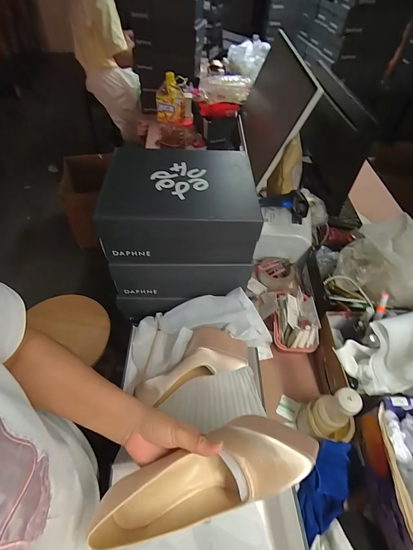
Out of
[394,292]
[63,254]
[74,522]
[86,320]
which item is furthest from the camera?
[63,254]

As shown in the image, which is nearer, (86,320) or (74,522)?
(74,522)

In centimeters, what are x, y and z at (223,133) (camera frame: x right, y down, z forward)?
(7.1, -60.8, 124.5)

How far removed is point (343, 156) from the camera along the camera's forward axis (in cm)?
96.8

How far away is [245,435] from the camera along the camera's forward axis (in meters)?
0.360

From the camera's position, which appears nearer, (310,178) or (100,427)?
(100,427)

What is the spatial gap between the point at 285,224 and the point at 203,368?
0.465 m

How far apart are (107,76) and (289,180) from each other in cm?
119.5

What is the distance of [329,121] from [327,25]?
91.9 cm

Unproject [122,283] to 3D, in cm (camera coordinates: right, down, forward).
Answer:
(-18.2, 1.9, 62.9)

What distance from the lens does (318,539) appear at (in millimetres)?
495

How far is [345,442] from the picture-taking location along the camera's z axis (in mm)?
535

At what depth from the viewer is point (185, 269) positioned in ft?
1.973

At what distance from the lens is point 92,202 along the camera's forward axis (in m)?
1.482

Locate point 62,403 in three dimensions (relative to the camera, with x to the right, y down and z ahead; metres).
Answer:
(-0.190, 0.169, 0.381)

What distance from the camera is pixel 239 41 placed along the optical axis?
4.574ft

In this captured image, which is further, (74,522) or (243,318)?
(243,318)

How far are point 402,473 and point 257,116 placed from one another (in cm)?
125.2

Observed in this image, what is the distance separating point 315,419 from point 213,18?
6.627ft

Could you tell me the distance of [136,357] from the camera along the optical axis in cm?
67.9

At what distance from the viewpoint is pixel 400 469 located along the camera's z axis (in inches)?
18.89

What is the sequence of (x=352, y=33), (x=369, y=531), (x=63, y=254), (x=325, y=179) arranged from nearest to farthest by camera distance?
(x=369, y=531) < (x=325, y=179) < (x=352, y=33) < (x=63, y=254)

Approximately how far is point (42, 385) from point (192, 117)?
113.7 centimetres
